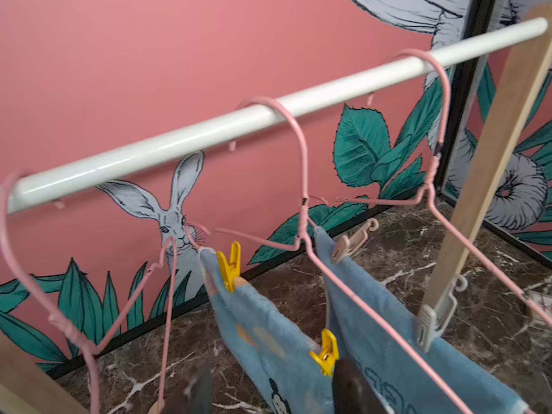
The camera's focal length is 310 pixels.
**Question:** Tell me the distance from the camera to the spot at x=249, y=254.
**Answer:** 667 millimetres, roughly.

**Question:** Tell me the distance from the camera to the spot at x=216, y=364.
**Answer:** 524 millimetres, roughly.

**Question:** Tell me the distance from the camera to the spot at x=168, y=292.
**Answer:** 611 millimetres, roughly.

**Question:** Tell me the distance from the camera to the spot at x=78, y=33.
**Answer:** 350 millimetres, roughly.

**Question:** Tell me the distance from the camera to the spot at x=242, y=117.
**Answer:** 164 millimetres, roughly.

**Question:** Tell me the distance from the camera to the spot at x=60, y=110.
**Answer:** 379 millimetres, roughly.

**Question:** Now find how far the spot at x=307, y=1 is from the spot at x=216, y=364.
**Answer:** It's about 562 millimetres.

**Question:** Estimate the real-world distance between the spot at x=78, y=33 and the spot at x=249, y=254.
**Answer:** That's roughly 461 millimetres.

